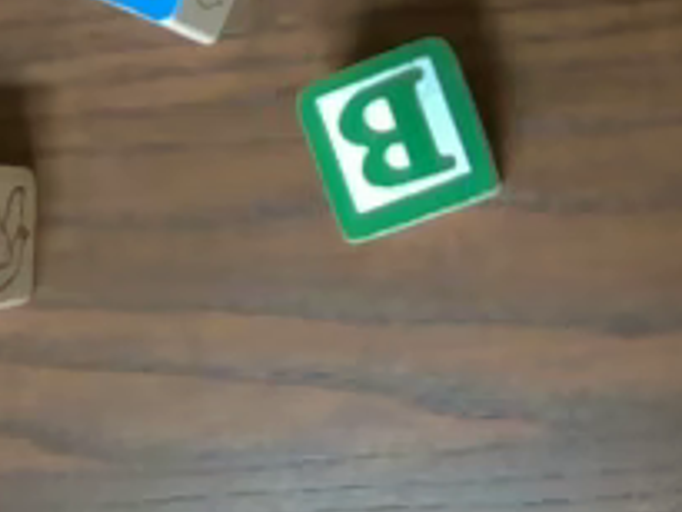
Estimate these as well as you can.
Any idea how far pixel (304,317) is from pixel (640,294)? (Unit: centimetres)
approx 7.2 centimetres
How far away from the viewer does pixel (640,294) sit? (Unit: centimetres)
It's 22.5 centimetres away.
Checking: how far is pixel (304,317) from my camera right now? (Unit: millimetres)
Pixel (304,317) sits about 238 millimetres away.
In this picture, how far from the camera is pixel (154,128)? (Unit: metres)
I'd say 0.242 metres.
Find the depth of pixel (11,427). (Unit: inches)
Around 9.9 inches.
